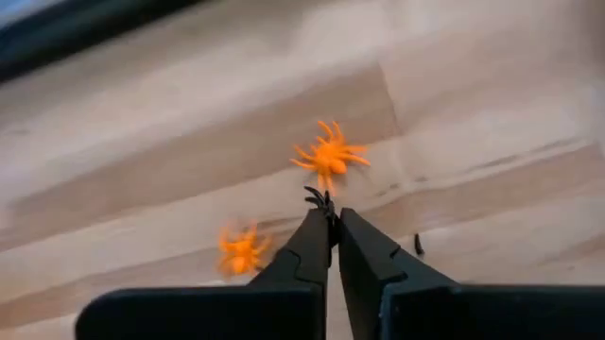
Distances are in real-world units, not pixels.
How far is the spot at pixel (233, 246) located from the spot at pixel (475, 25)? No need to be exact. The estimated distance from the spot at pixel (475, 25) to the spot at pixel (233, 246) is 0.15 meters.
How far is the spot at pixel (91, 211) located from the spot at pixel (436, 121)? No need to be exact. The estimated distance from the spot at pixel (436, 121) to the spot at pixel (91, 211) is 0.19 meters.
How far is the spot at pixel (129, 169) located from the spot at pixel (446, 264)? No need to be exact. The estimated distance from the spot at pixel (446, 264) to the spot at pixel (129, 169) is 0.16 meters.
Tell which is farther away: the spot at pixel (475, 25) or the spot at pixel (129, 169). Seen from the camera, of the spot at pixel (475, 25) and the spot at pixel (129, 169) the further one is the spot at pixel (129, 169).
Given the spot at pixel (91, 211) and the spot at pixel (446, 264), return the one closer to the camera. Of the spot at pixel (91, 211) and the spot at pixel (446, 264), the one in front from the camera's view is the spot at pixel (446, 264).
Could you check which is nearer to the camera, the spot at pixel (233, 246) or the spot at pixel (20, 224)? In the depth comparison of the spot at pixel (233, 246) and the spot at pixel (20, 224), the closer one is the spot at pixel (233, 246).
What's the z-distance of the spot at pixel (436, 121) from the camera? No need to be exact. The estimated depth of the spot at pixel (436, 121) from the camera is 0.13 meters.
